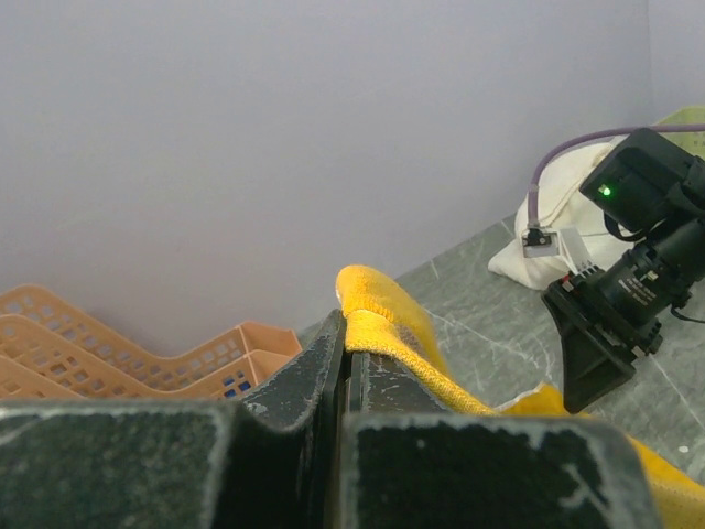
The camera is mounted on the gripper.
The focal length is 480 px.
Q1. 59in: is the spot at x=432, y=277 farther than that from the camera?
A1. No.

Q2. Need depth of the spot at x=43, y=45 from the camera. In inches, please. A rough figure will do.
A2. 22in or so.

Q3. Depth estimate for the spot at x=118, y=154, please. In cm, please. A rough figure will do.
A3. It's 61cm away.

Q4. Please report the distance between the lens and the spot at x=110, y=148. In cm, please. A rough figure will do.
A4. The depth is 61cm.

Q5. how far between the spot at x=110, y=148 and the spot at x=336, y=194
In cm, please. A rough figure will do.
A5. That's roughly 31cm.

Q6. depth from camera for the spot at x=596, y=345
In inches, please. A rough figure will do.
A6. About 15in.

